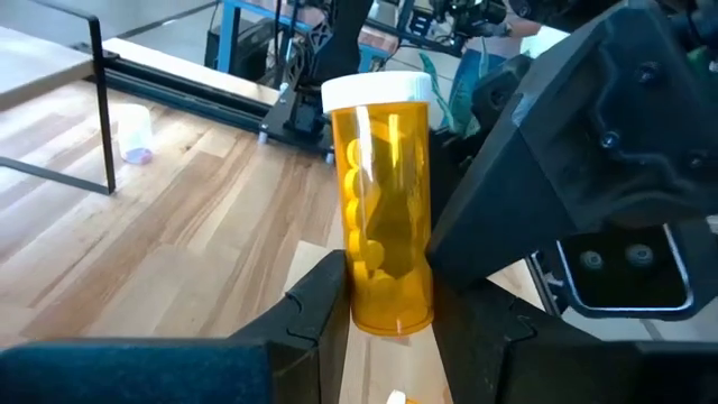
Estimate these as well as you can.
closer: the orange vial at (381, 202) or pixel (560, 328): pixel (560, 328)
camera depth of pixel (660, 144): 8.5 cm
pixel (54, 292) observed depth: 29.4 cm
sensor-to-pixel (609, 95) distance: 8.4 cm
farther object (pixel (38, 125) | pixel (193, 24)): pixel (193, 24)
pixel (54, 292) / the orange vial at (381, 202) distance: 33.6 cm
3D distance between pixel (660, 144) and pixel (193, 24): 373.6 cm
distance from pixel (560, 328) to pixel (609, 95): 5.7 cm
